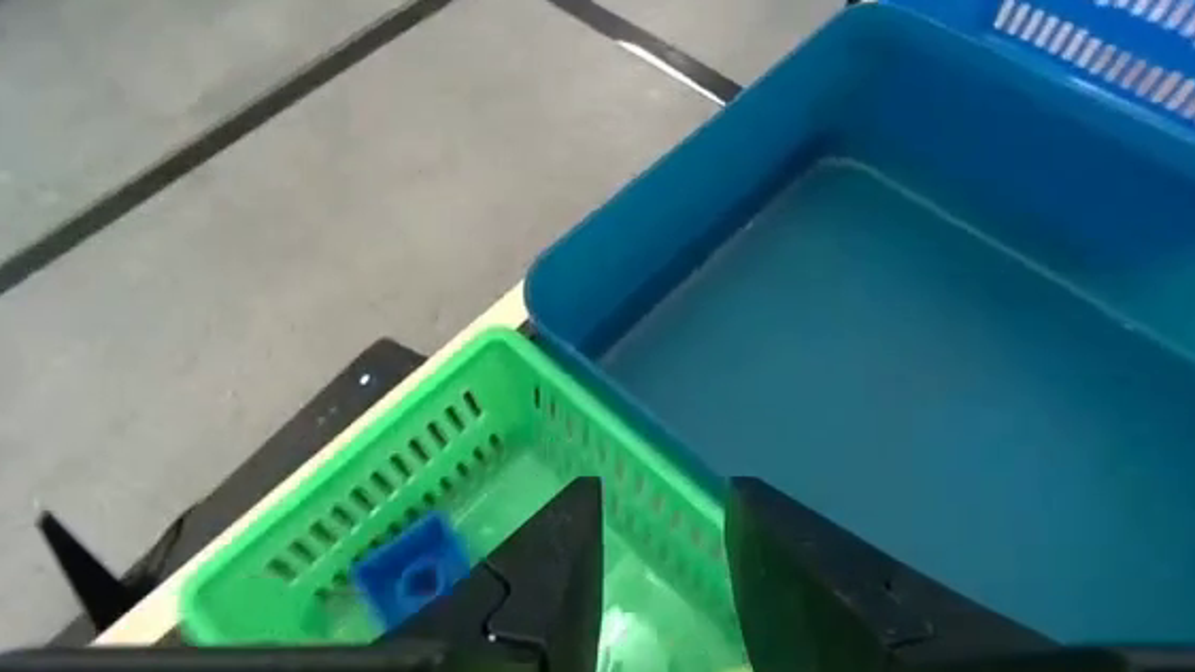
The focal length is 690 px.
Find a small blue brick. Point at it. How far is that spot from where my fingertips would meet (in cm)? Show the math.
Where the fingertips would meet: at (674, 509), depth ≈ 11.0 cm
Small blue brick: at (415, 566), depth ≈ 20.6 cm
Ahead = object depth − fingertip depth = 20.6 − 11.0 = 9.6 cm
Right of the fingertips ≈ -6.9 cm
Down from the fingertips ≈ 3.4 cm
Straight-line distance = √(ahead² + right² + down²) = √(9.6² + (-6.9)² + 3.4²) = 12.3 cm
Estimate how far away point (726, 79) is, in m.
1.598
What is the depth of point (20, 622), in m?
1.103
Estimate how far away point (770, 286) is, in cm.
27.3
